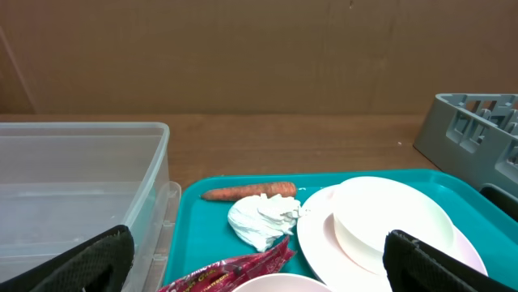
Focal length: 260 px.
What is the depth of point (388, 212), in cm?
29.0
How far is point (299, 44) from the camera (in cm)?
54.7
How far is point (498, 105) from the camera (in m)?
0.488
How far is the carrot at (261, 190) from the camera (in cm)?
34.7
